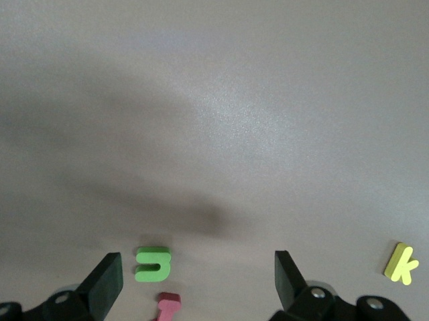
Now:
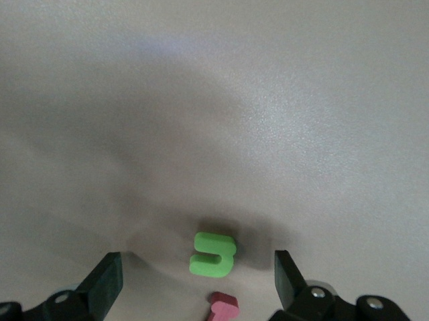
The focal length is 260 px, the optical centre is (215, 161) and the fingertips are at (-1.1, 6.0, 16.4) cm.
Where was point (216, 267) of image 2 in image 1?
[157, 273]
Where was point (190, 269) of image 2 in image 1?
[136, 278]
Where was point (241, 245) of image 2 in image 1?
[176, 252]
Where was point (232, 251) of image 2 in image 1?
[168, 259]
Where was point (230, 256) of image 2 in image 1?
[167, 263]
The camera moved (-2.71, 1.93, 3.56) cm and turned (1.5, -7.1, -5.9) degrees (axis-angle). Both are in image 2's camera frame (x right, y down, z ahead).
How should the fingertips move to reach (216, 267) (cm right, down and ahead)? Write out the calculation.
Same point in image 1: (157, 273)
Lens distortion: small
With the camera's turn undone = (157, 273) rotated by (-1.5, 7.1, 5.9) degrees = (178, 274)
Disparity in x = 178 − 216 = -38 px
Pixels from centre = 178 − 215 = -37 px
Depth = (focal length × move right − pixels from centre × move ahead) ÷ disparity = (260 × (-2.71) − (-37) × 3.56) ÷ (-38) = (-704.6 − (-131.72)) ÷ (-38) = -572.88 ÷ (-38) = 15.1 cm
Right of the camera = (x − centre x) × depth ÷ focal length = (216 − 215) × 15.1 ÷ 260 = 0.1 cm
Down from the camera = (y − centre y) × depth ÷ focal length = (267 − 161) × 15.1 ÷ 260 = 6.2 cm
From the fingertips = (right, down, depth) − fingertips = (0.1, 6.2, 15.1) − (-1.1, 6.0, 16.4) = (1.2, 0.2, -1.3) cm
Between the fingers? yes
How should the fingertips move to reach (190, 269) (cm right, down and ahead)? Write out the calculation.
Same point in image 1: (136, 278)
Lens distortion: small
With the camera's turn undone = (136, 278) rotated by (-1.5, 7.1, 5.9) degrees = (158, 275)
Disparity in x = 158 − 190 = -32 px
Pixels from centre = 158 − 215 = -57 px
Depth = (focal length × move right − pixels from centre × move ahead) ÷ disparity = (260 × (-2.71) − (-57) × 3.56) ÷ (-32) = (-704.6 − (-202.92)) ÷ (-32) = -501.68 ÷ (-32) = 15.7 cm
Right of the camera = (x − centre x) × depth ÷ focal length = (190 − 215) × 15.7 ÷ 260 = -1.5 cm
Down from the camera = (y − centre y) × depth ÷ focal length = (269 − 161) × 15.7 ÷ 260 = 6.5 cm
From the fingertips = (right, down, depth) − fingertips = (-1.5, 6.5, 15.7) − (-1.1, 6.0, 16.4) = (-0.4, 0.5, -0.7) cm
Between the fingers? yes
